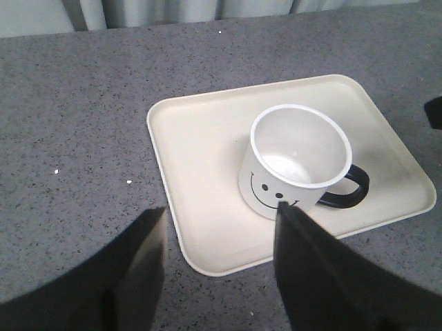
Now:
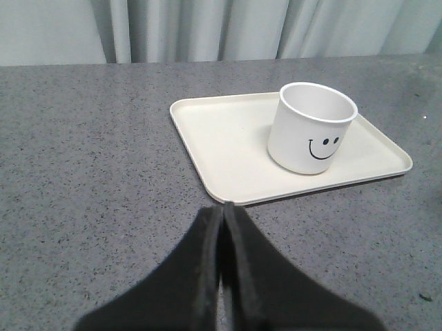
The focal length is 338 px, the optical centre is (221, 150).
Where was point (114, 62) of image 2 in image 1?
[83, 29]
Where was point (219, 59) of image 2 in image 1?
[218, 18]
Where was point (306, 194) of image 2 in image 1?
hidden
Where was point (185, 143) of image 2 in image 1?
[162, 175]
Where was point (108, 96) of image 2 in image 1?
[72, 92]
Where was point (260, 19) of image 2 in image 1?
out of view
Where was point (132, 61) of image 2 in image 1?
[107, 26]
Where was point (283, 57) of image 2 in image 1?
[299, 11]
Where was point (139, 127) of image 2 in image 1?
[109, 144]
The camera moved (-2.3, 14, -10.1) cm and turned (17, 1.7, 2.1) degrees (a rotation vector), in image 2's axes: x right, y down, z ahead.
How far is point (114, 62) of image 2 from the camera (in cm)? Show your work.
In image 1: (83, 29)
Lens distortion: small
Corrected for the turn = (83, 29) rotated by (-17, -1.7, -2.1) degrees = (77, 138)
Shift in y = 138 − 62 = 76 px
Pixels from centre = 138 − 150 = -12 px
Depth = (focal length × move down − pixels from centre × move ahead) / shift = (338 × 14 − (-12) × (-10.1)) / 76 = (4732 − 121.2) / 76 = 4610.8 / 76 = 60.7 cm
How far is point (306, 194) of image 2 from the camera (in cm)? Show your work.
In image 1: hidden, so can't triangulate
Depth ≈ 40.5 cm
